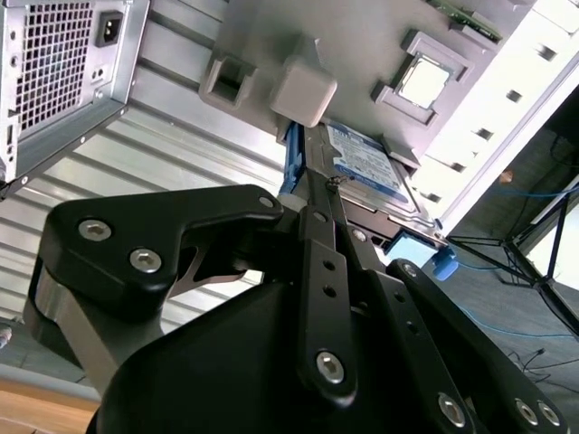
**What's the spatial distance between point 242,188 and point 286,134? Report lengths in mm. No need to be exact. Say it as you would aloud.**
One hundred ninety-seven millimetres.

**Please estimate how far point 470,44 lies from point 327,75. Report lengths in mm. No need to be exact. Say it as you would aloud.**
One hundred eighty-three millimetres.

**Tell me which of point 312,125 and point 242,188 is more distant from the lens.**
Point 312,125.

**Tell me the distance from the viewpoint to point 470,44. Report lengths in mm. No need to be exact. Say it as you would aloud.**
Two hundred ninety-one millimetres.

